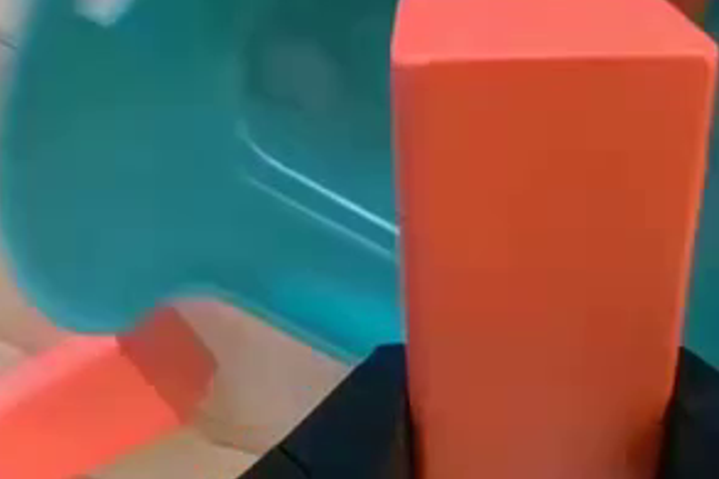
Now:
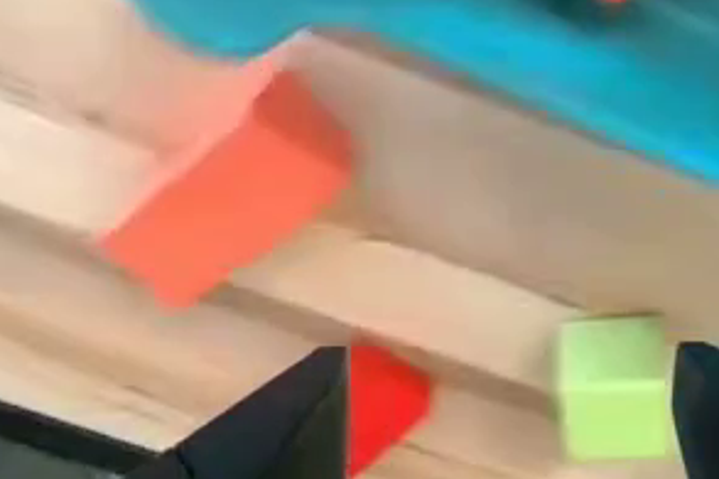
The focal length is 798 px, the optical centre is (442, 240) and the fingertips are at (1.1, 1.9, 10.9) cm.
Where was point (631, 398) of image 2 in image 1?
out of view
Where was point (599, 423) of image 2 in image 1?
out of view
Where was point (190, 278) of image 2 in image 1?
[41, 473]
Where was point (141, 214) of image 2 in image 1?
out of view
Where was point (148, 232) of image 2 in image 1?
[4, 430]
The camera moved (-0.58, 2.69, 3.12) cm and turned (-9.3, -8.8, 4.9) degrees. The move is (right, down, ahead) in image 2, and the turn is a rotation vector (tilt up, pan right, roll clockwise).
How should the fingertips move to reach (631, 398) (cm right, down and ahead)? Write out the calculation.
Match in image 1: out of view, so can't triangulate
Depth: about 21.7 cm
Right of the camera = (x - centre x) * depth / focal length = (631 - 442) * 21.7 / 798 = 5.1 cm
Down from the camera = (y - centre y) * depth / focal length = (398 - 240) * 21.7 / 798 = 4.3 cm
Offset = (right, down, depth) - fingertips = (5.1, 4.3, 21.7) - (1.1, 1.9, 10.9) = (4.0, 2.4, 10.8) cm
Between the fingers? no
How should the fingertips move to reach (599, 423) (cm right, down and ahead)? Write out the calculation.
Match in image 1: out of view, so can't triangulate
Depth: about 22.4 cm
Right of the camera = (x - centre x) * depth / focal length = (599 - 442) * 22.4 / 798 = 4.4 cm
Down from the camera = (y - centre y) * depth / focal length = (423 - 240) * 22.4 / 798 = 5.1 cm
Offset = (right, down, depth) - fingertips = (4.4, 5.1, 22.4) - (1.1, 1.9, 10.9) = (3.3, 3.2, 11.5) cm
Between the fingers? no
